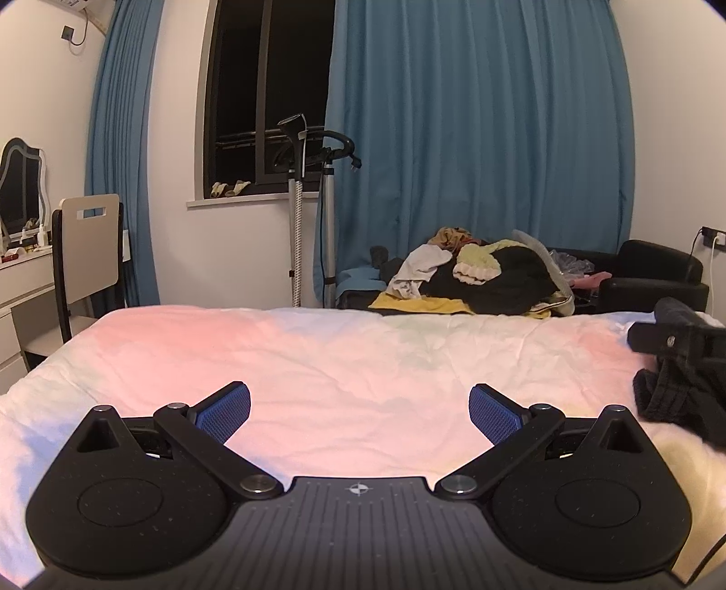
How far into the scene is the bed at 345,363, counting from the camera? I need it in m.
Roughly 0.45 metres
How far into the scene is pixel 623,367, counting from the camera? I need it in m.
Roughly 0.41 metres
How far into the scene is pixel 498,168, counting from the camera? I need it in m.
Roughly 1.43 metres
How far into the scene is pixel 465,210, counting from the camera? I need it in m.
Roughly 1.51 metres
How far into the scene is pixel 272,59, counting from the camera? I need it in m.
Roughly 1.41 metres
